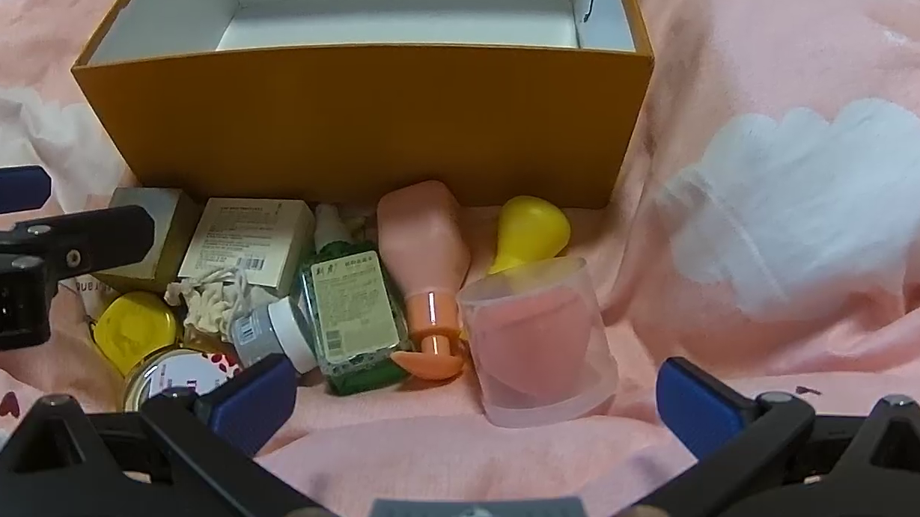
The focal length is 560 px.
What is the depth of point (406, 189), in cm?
29.9
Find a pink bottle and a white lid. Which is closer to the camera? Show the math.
Pink bottle: pixel (422, 248), depth ≈ 28.2 cm
White lid: pixel (302, 343), depth ≈ 25.6 cm
Depths: 25.6 < 28.2
Closer: white lid
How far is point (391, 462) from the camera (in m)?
0.205
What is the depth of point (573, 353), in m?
0.223
